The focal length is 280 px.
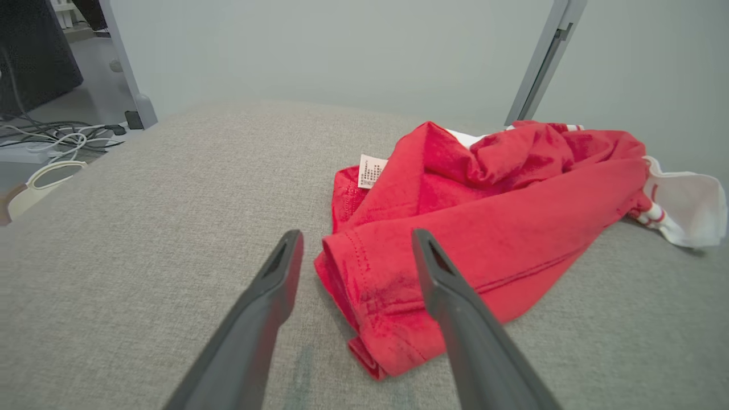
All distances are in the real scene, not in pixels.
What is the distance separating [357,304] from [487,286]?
8.0 centimetres

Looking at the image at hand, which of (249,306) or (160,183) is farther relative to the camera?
(160,183)

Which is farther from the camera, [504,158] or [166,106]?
[166,106]

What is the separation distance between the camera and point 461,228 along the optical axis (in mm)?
172

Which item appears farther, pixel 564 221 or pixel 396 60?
pixel 396 60

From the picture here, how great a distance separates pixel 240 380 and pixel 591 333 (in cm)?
19.6

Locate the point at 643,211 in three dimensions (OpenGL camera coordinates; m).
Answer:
(0.236, -0.009, -0.228)

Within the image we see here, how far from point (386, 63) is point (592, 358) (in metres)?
0.63

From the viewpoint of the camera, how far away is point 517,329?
0.529ft

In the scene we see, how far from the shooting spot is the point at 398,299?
0.14 metres

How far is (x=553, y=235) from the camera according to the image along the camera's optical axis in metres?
0.19

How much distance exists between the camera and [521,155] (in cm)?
23.0

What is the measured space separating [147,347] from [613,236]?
329 millimetres

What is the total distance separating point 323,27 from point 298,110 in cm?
30.6

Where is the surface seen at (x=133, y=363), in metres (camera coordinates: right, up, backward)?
(-0.115, -0.081, -0.135)

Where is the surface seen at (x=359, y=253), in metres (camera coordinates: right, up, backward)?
(-0.002, -0.027, -0.142)

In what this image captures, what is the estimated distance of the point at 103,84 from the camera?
1322 millimetres

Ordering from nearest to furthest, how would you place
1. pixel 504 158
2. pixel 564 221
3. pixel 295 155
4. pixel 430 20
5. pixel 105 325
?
pixel 105 325, pixel 564 221, pixel 504 158, pixel 295 155, pixel 430 20

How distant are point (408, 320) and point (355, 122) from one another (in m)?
0.28

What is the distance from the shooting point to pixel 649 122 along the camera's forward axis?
668 mm

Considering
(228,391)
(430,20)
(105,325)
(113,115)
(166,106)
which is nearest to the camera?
(228,391)

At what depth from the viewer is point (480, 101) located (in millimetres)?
675

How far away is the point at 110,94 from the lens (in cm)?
125.0
